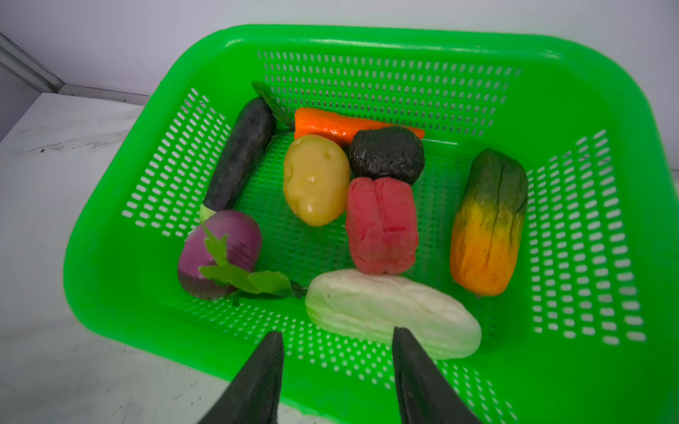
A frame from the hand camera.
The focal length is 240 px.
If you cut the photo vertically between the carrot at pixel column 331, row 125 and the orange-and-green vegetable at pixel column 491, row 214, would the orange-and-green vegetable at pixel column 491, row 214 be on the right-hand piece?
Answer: yes
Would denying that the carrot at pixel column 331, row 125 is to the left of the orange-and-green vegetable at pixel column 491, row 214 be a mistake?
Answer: yes
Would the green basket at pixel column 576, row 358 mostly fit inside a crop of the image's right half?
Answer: yes
